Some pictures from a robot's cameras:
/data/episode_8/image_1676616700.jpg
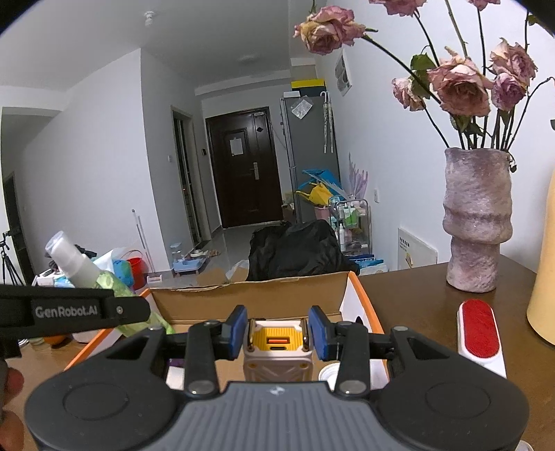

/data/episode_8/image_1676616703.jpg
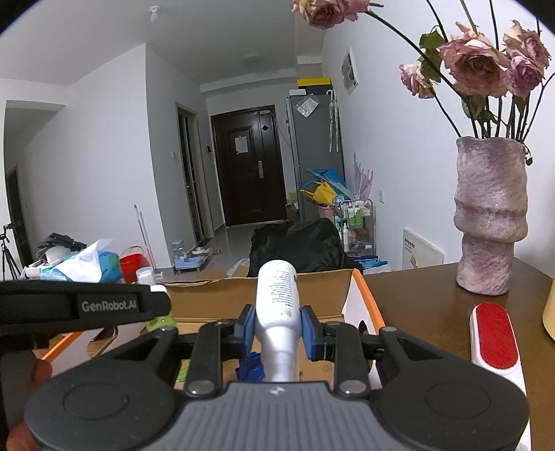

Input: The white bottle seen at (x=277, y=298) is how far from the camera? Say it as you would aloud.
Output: fourteen centimetres
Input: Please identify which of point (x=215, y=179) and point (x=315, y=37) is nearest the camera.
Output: point (x=315, y=37)
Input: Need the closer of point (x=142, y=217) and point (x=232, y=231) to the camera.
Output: point (x=142, y=217)
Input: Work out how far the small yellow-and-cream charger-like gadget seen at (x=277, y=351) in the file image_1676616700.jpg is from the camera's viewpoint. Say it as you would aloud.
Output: twelve centimetres
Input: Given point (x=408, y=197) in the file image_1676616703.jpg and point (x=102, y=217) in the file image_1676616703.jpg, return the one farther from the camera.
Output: point (x=102, y=217) in the file image_1676616703.jpg
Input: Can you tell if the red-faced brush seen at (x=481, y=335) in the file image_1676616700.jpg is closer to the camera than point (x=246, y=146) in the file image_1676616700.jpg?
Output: yes
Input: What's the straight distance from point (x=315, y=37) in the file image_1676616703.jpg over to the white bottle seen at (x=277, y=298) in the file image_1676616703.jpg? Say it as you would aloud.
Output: three hundred forty-five centimetres
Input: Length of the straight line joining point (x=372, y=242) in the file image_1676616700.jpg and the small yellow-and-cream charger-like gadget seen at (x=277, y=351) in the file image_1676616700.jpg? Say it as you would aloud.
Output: one hundred ninety-two centimetres
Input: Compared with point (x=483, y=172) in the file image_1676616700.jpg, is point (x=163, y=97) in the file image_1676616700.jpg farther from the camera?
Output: yes
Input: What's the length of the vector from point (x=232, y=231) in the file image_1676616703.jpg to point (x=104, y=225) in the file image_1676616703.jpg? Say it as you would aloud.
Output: two hundred twenty-one centimetres
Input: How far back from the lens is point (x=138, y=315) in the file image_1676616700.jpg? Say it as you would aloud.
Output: thirteen centimetres
